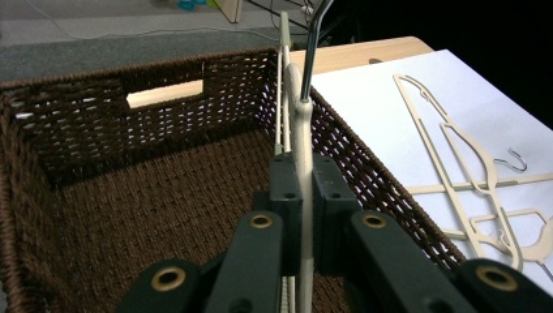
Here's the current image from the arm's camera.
The camera sees the surface at (65, 187) at a depth of 285 mm.
Between the surface at (201, 31) and the surface at (80, 78), the object deeper in the scene is the surface at (201, 31).
The distance from the camera to the surface at (33, 140) comes out to 256 mm.
